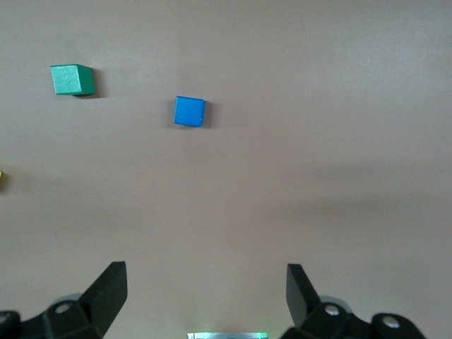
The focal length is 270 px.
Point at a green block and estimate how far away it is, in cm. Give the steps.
Location: (73, 79)
Edge pixels: (73, 64), (73, 94)
Size in pixels = 94 - 64 = 30 px
Physical size: about 5.4 cm
Distance from the camera = focal length * physical size / size in pixels = 270 * 5.4 / 30 = 48.6 cm
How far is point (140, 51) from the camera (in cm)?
51.2
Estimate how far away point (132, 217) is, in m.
0.575
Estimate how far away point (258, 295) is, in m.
0.603
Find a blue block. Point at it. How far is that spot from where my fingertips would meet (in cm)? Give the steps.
Where the fingertips would meet: pixel (209, 270), depth: about 16.4 cm
Blue block: pixel (188, 112), depth: about 49.9 cm
Forward = object depth - fingertip depth = 49.9 - 16.4 = 33.5 cm
Right of the fingertips: about -6.0 cm
Down from the fingertips: about -16.6 cm
Distance = sqrt(forward^2 + right^2 + down^2) = sqrt(33.5^2 + (-6.0)^2 + (-16.6)^2) = 37.9 cm
